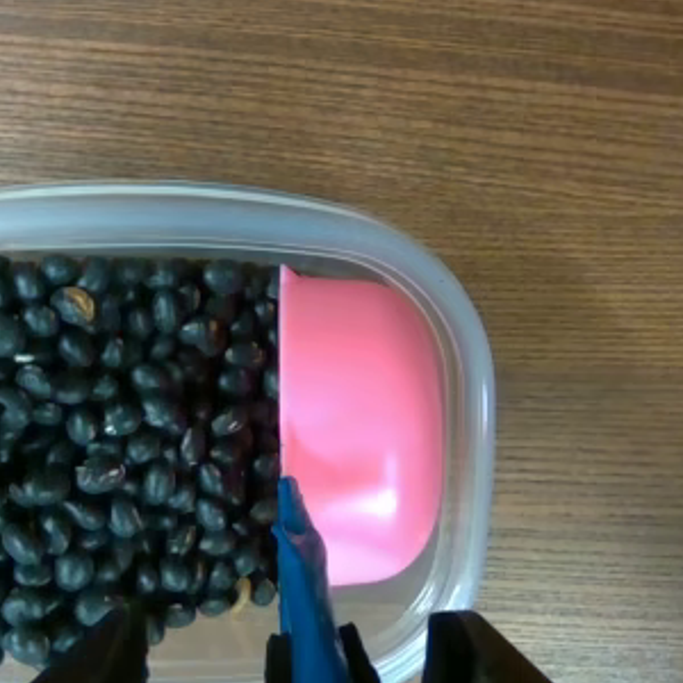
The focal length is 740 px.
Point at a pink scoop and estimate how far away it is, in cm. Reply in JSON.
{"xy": [358, 344], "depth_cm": 15.0}
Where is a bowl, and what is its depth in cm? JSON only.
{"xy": [192, 219], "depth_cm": 15.7}
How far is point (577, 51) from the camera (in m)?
0.224
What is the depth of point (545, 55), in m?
0.224
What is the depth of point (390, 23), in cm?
22.0
